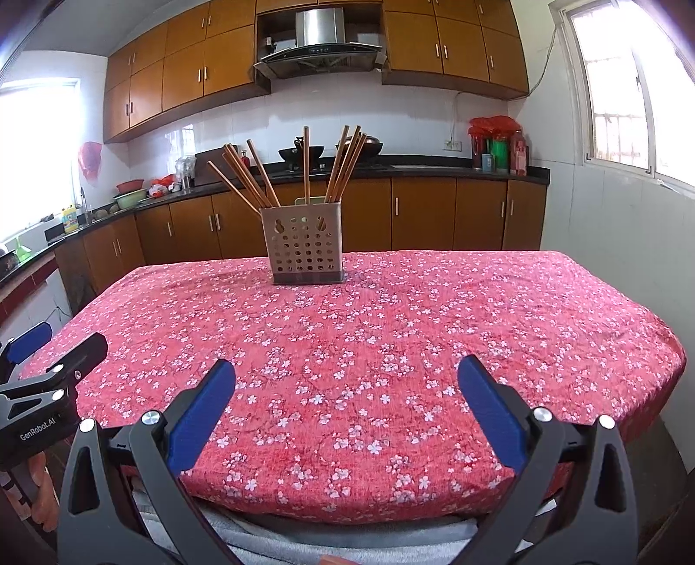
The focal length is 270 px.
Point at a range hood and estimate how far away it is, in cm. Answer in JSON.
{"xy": [295, 61], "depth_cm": 132.8}
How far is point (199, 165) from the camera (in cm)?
187.9
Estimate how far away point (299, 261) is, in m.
0.459
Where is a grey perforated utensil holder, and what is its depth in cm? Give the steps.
Location: (302, 236)
Endpoints: (267, 247), (341, 242)
Span in the image = √((341 − 267)² + (247 − 242)²) = 74 px
Physical span ≈ 12.9 cm
Distance = focal length × physical span ÷ span in the image = 270 × 12.9 ÷ 74 = 47.1 cm
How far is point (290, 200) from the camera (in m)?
1.545
